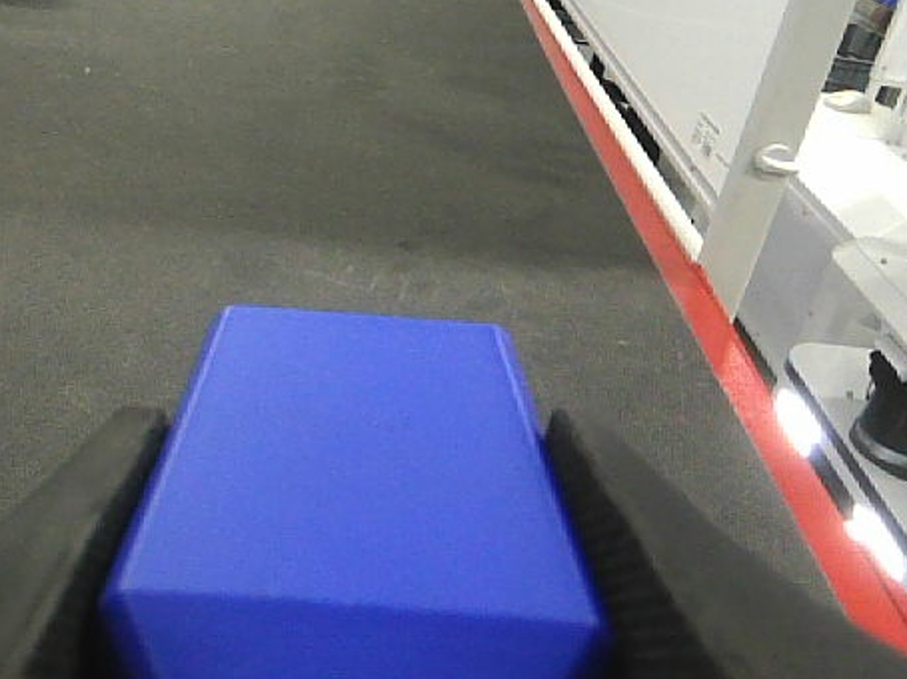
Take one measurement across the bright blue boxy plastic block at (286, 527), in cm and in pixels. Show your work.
Actual span ~ 4.2 cm
Edges: (130, 527), (566, 527)
Span in the image = 566 - 130 = 436 px
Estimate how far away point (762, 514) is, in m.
0.495
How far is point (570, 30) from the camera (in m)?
1.234
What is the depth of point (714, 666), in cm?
7.1
